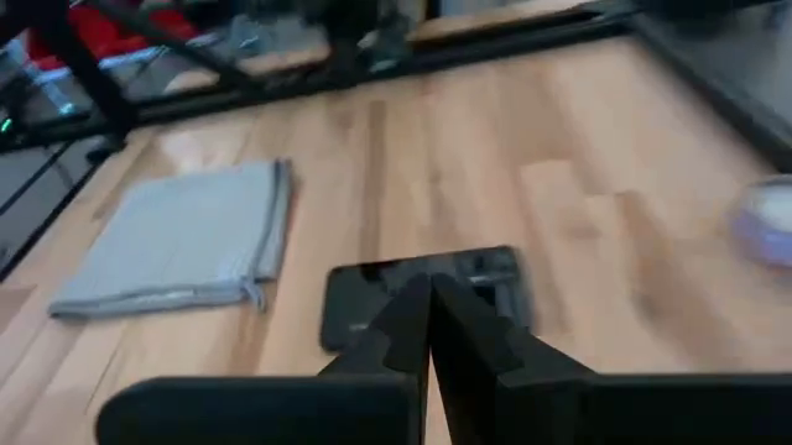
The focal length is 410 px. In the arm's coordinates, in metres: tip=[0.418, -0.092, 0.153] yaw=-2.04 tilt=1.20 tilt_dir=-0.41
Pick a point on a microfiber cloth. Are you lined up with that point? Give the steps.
Microfiber cloth: pixel (186, 251)
Going straight down, the gripper lands: below the image
Gap right in the image ~ -0.229 m
Gap up in the image ~ 0.190 m
Image right, in the arm's axes = (cos(yaw), sin(yaw)) = (cos(-2.04), sin(-2.04)) = (-0.452, -0.892)
Image up, in the arm's axes = (-sin(yaw), cos(yaw)) = (0.892, -0.452)
Move = gap right * image right + gap up * image up = -0.229 * (-0.452, -0.892) + 0.190 * (0.892, -0.452) = (0.273, 0.118) m
New position = tip + move = (0.418, -0.092) + (0.273, 0.118) = (0.691, 0.026) m
Length of the move = sqrt(0.273**2 + 0.118**2) = 0.297 m
Lined up (within 0.02 m)? 0.297 >= 0.02, so no
